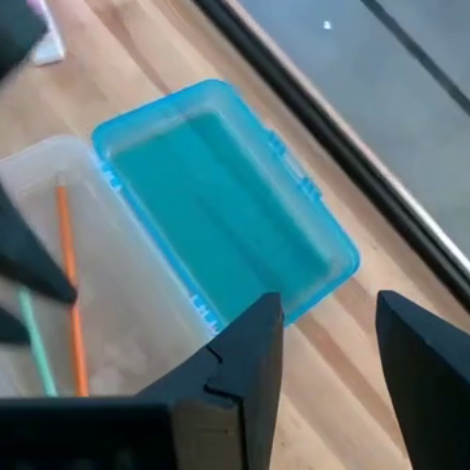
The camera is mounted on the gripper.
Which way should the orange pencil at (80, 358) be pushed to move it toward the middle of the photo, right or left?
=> right
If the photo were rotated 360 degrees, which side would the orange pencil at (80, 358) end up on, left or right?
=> left
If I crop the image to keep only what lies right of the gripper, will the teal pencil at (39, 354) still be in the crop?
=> no
